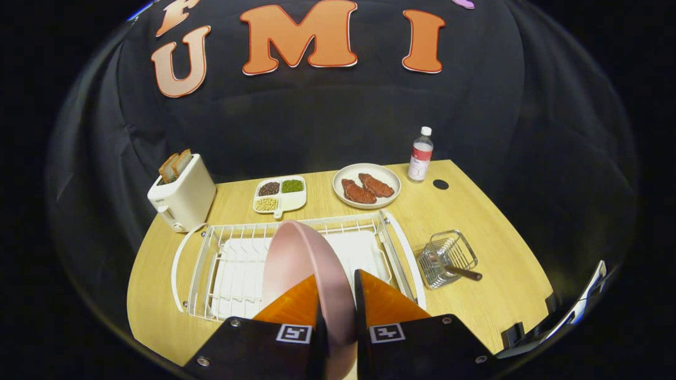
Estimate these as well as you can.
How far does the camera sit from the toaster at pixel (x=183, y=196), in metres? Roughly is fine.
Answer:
0.39 m
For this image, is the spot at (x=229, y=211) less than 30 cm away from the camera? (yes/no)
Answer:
no
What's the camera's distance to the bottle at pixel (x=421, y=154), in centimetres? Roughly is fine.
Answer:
54 cm
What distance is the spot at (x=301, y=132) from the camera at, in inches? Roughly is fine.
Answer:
26 in
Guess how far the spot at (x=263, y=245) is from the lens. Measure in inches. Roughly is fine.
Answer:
17 in
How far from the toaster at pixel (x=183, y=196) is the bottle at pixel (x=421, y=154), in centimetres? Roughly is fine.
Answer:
64 cm
